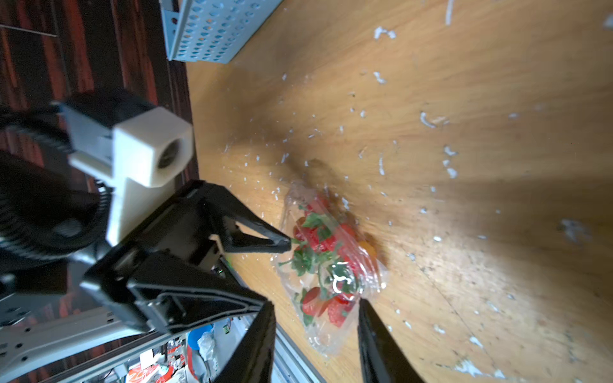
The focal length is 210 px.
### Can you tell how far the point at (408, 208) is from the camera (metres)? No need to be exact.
approximately 0.13 meters

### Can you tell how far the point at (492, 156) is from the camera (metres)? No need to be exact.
approximately 0.10 meters

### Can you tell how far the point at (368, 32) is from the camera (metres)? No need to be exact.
approximately 0.14 meters

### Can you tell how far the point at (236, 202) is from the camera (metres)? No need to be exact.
approximately 0.19 meters

